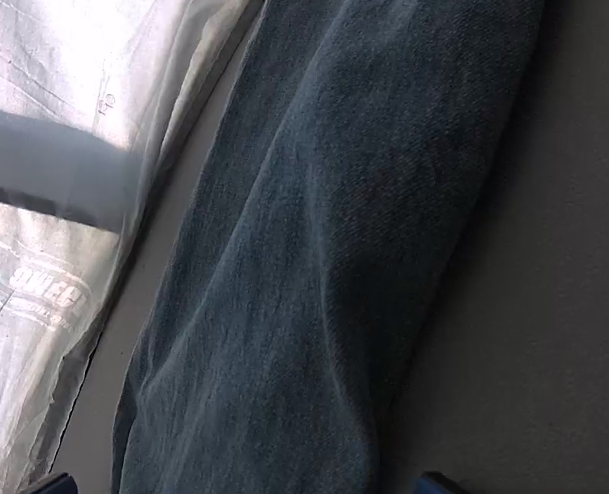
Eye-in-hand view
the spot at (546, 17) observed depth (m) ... 0.160
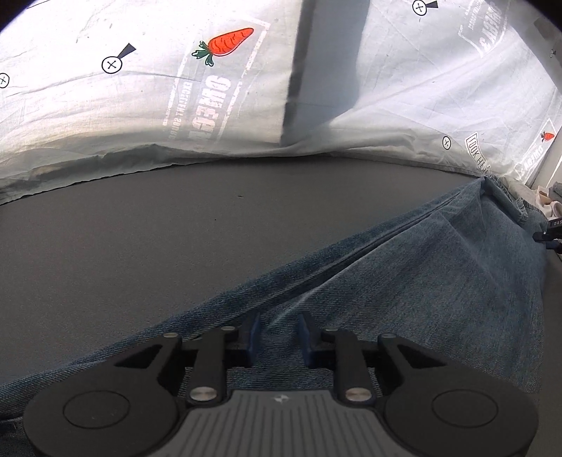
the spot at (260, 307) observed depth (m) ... 0.166
